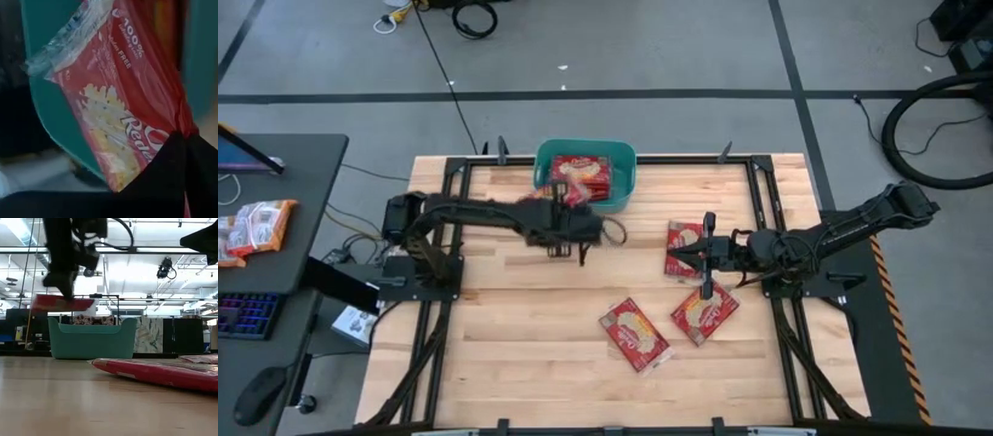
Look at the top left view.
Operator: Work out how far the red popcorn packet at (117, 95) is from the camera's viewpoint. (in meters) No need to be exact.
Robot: Its depth is about 0.13 meters.
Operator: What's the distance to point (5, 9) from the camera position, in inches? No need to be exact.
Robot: It's roughly 95 inches from the lens.
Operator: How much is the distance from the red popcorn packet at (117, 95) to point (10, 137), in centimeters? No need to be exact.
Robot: 209 centimeters or so.
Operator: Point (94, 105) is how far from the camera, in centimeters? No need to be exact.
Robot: Estimated at 15 centimeters.
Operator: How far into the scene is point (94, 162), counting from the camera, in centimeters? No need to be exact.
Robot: 24 centimeters.
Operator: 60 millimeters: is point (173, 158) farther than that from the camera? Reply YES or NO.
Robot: YES
